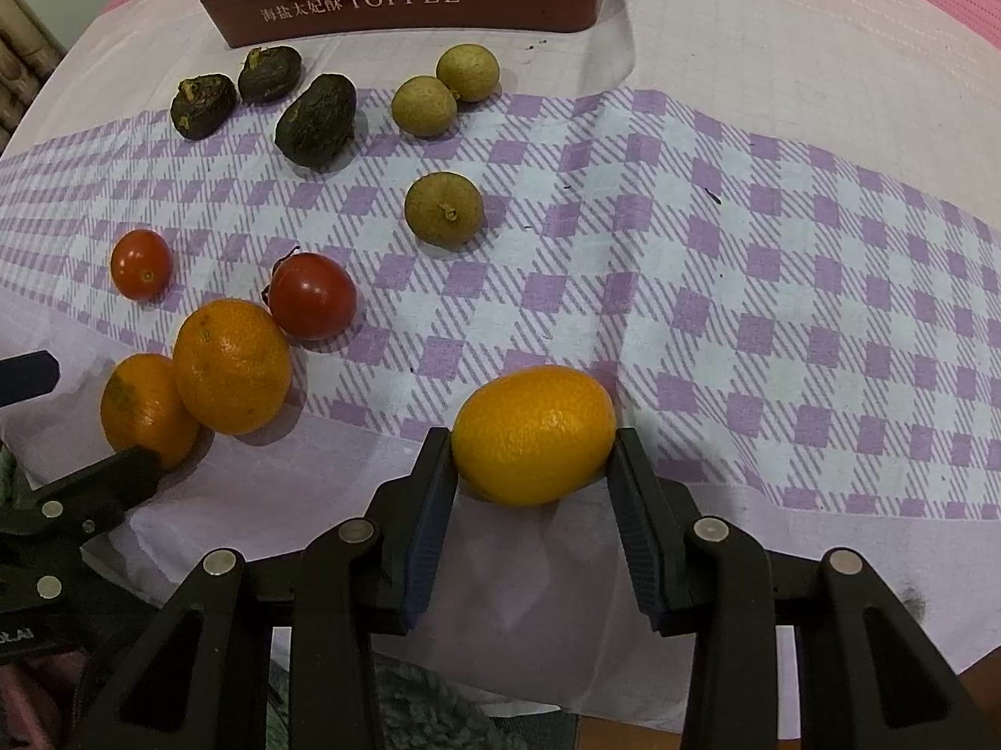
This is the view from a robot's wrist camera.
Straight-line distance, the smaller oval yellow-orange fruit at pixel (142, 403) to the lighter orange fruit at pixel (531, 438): 12.6 cm.
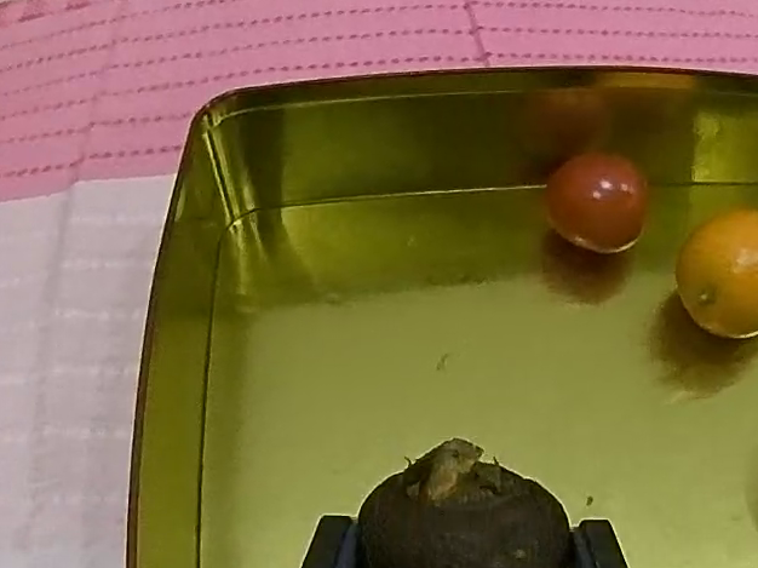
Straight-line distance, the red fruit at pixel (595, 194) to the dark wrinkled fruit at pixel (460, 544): 13.0 cm.
